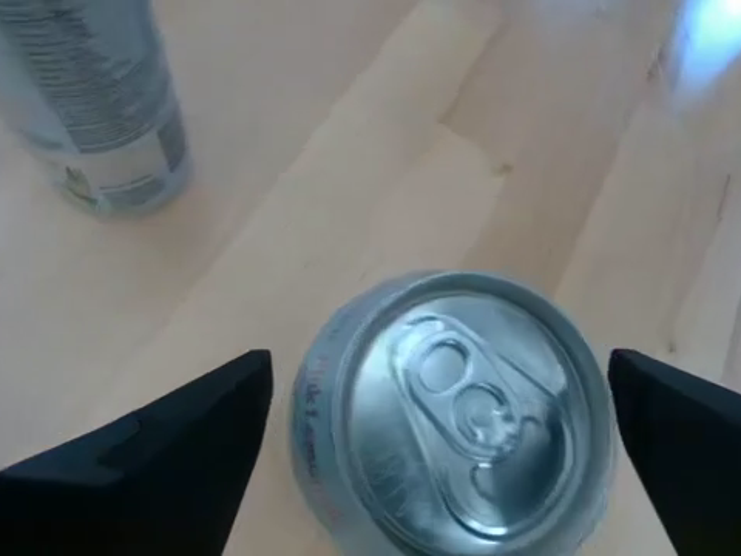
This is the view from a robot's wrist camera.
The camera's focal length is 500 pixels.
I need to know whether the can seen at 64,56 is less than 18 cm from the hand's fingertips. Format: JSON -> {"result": true}
